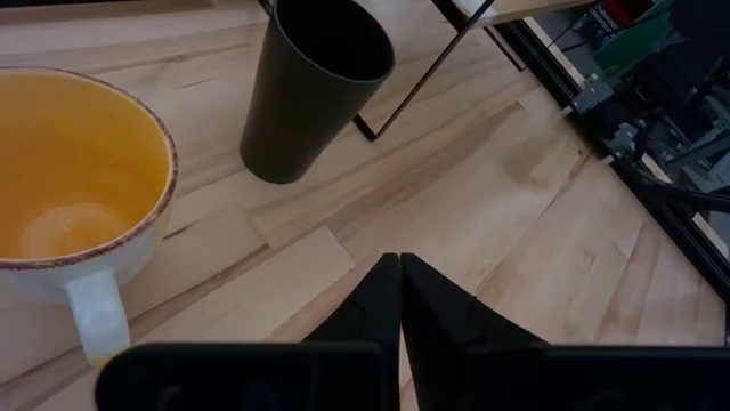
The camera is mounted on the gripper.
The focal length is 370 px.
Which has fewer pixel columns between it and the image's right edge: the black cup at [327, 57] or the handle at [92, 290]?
The black cup.
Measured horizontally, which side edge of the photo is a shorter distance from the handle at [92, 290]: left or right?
Left.
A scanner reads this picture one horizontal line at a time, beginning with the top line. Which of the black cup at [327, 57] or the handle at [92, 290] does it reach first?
The black cup.
